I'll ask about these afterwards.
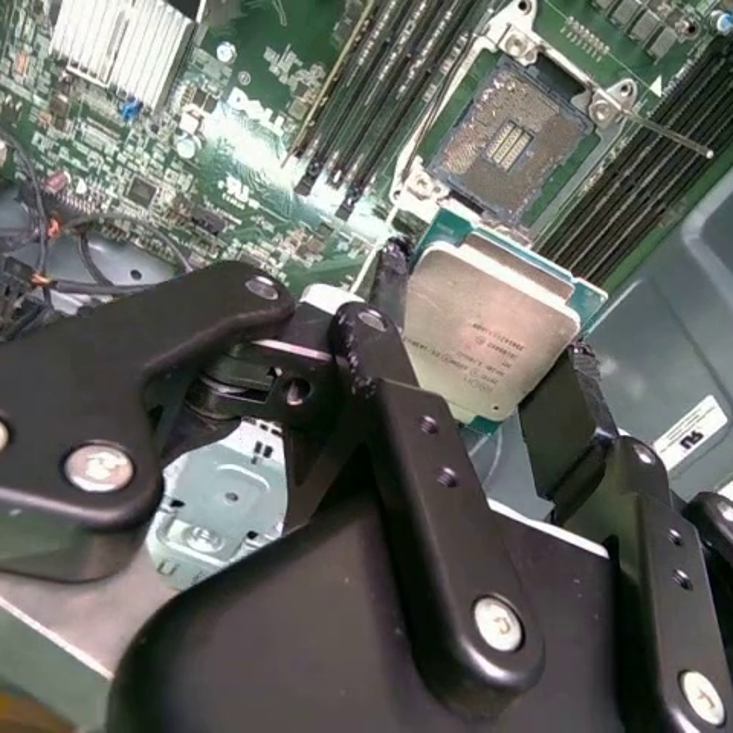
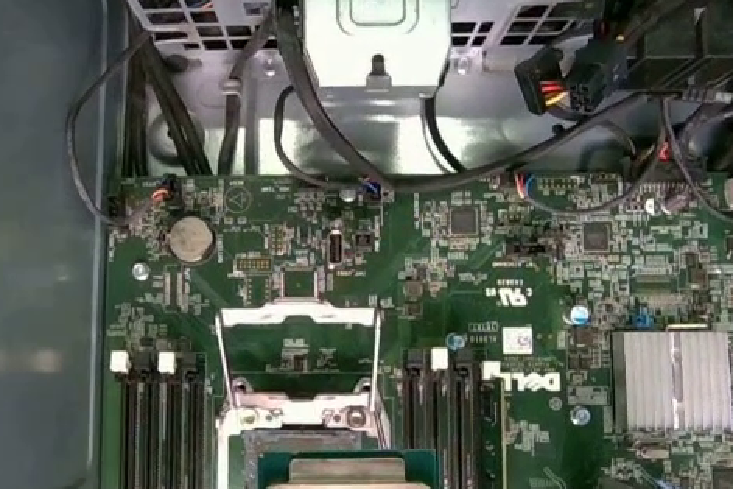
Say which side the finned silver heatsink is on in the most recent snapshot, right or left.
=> Right.
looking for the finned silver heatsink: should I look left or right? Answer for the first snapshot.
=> Left.
